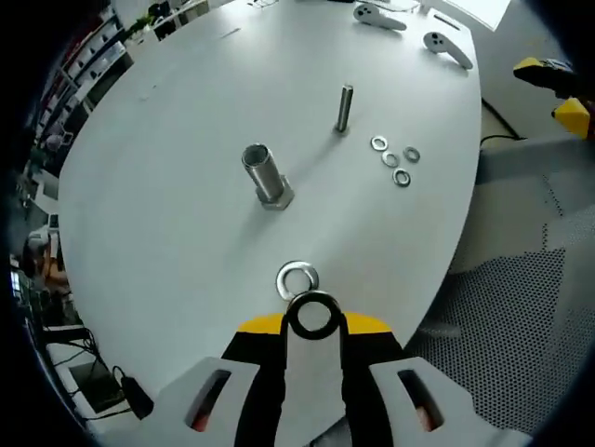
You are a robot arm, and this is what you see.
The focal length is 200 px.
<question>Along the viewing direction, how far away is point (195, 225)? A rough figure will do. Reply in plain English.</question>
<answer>Somewhere near 18 cm.</answer>
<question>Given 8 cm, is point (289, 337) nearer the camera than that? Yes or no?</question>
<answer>No.</answer>
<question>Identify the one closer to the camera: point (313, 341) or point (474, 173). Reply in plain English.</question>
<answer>point (313, 341)</answer>
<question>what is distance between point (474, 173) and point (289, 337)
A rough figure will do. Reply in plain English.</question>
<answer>Just about 28 cm.</answer>
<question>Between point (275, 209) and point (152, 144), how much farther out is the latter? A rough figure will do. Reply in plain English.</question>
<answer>About 3 cm further away.</answer>
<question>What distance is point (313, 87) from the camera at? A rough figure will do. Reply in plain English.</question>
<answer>The camera is 21 cm from point (313, 87).</answer>
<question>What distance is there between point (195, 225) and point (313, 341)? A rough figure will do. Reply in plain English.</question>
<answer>I get 16 cm.</answer>
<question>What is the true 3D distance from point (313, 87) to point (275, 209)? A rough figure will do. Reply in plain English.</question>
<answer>Approximately 17 cm.</answer>
